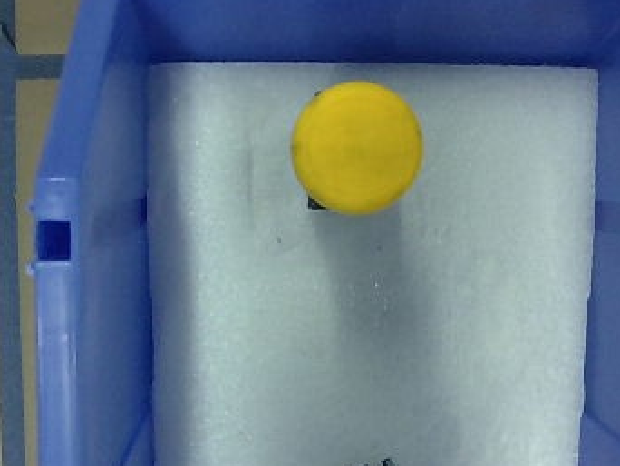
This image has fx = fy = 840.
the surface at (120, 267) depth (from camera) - 26.9 centimetres.
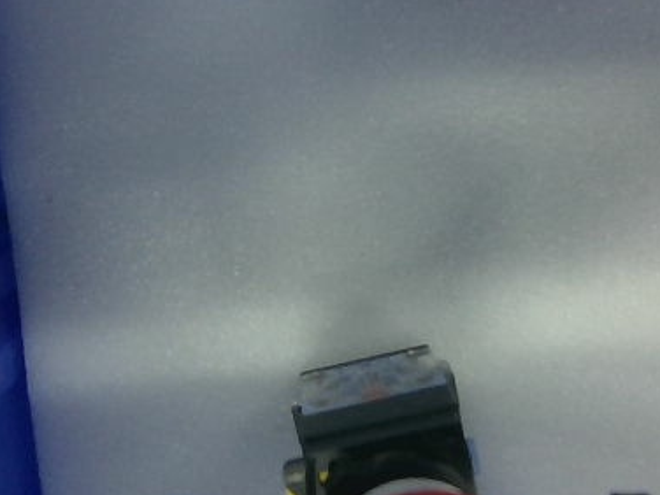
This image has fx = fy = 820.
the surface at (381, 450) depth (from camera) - 17.0 centimetres.
